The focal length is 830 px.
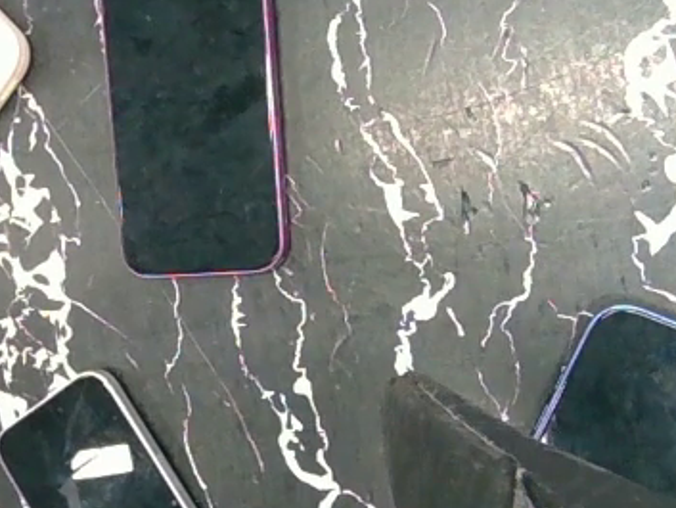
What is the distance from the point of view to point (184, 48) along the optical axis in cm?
32.6

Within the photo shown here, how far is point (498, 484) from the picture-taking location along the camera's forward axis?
0.100 m

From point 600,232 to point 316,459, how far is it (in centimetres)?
13.2

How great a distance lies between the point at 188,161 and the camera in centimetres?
32.8

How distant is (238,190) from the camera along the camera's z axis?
32.3 cm

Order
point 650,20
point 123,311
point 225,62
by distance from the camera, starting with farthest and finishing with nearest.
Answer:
point 123,311
point 225,62
point 650,20

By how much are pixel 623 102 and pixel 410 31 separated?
7.5cm

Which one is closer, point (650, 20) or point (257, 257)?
point (650, 20)

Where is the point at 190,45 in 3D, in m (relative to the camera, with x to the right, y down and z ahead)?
(-0.059, -0.082, 0.325)

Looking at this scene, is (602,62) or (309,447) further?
(309,447)

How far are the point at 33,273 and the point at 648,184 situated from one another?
0.244m

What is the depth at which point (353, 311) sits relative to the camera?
0.321 m

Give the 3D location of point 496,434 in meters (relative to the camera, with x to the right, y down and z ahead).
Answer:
(0.020, 0.024, 0.114)

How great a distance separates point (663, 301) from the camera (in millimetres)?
297

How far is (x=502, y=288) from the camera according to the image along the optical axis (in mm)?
308

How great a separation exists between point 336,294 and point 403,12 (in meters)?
0.106

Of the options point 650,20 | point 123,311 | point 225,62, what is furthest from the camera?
point 123,311

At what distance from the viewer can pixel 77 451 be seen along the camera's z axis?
343 millimetres

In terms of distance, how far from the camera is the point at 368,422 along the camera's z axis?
1.054ft

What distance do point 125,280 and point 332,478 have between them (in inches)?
4.62

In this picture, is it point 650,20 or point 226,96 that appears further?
point 226,96

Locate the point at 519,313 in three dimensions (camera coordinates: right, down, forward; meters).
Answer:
(0.062, 0.021, 0.307)

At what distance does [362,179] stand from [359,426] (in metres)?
0.094
